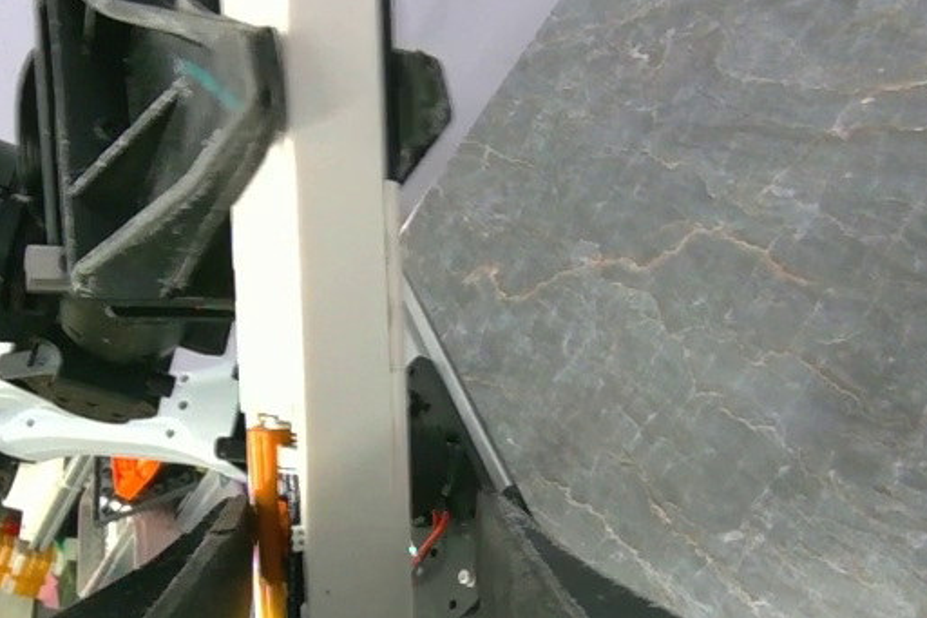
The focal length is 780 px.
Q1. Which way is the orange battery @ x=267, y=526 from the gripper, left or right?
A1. Left

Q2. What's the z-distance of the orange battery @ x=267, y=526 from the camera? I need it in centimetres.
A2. 14.6 cm

